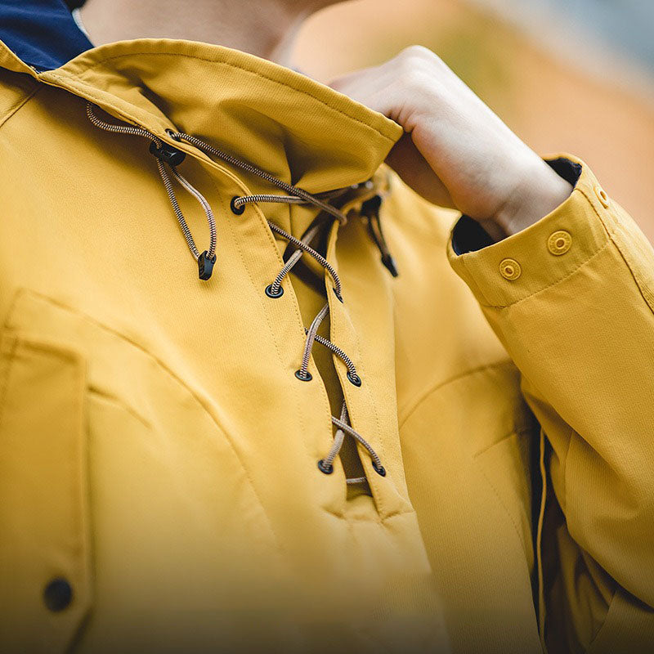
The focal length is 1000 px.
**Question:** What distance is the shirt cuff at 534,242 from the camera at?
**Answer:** 24.4 inches

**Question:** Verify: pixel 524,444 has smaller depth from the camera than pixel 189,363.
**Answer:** No

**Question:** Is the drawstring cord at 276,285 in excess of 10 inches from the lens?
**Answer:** Yes

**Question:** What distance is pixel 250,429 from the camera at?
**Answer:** 21.9 inches

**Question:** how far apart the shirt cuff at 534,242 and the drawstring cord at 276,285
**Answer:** 6.4 inches

